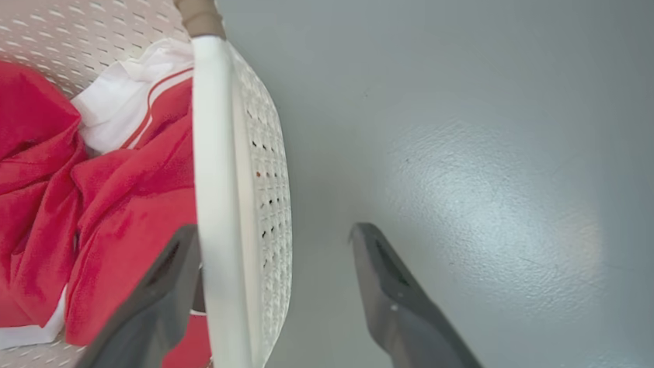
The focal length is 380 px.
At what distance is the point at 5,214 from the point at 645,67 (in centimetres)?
36.0

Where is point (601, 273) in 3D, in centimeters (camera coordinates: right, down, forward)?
(14.2, 4.7, 21.9)

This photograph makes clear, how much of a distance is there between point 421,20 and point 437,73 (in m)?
0.031

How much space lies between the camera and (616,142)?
0.710ft

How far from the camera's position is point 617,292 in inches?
8.61

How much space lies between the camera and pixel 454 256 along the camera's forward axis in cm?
23.1

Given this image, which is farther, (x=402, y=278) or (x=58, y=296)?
(x=58, y=296)

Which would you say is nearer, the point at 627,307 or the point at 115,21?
the point at 115,21

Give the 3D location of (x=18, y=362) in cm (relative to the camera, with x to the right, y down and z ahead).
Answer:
(-20.8, 12.1, 21.8)

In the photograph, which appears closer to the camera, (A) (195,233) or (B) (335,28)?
(A) (195,233)

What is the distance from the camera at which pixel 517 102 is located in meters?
0.223

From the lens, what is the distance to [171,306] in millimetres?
79

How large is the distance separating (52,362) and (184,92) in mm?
202

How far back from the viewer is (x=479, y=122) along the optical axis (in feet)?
0.743

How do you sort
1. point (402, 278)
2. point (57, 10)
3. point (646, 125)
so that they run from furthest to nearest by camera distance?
point (646, 125) → point (57, 10) → point (402, 278)

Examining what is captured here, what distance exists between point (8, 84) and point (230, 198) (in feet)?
0.638

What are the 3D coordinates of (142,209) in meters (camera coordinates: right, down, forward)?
(-0.105, 0.014, 0.205)

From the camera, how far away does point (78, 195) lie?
23.1cm

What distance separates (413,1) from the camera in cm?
23.0

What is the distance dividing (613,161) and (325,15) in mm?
173

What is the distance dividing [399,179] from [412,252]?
0.144ft

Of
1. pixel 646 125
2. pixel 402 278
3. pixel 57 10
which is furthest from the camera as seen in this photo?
pixel 646 125

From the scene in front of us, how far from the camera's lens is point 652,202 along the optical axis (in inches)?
8.46
